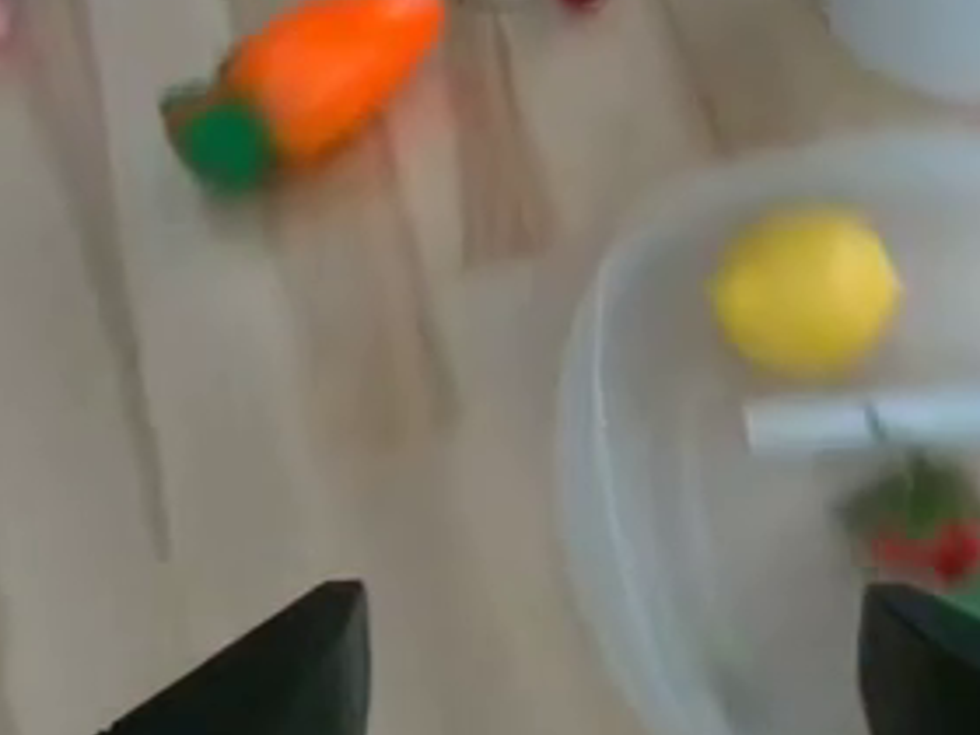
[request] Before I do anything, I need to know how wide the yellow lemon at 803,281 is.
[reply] ~4.7 centimetres
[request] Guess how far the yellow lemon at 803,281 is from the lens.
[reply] ~28.5 centimetres
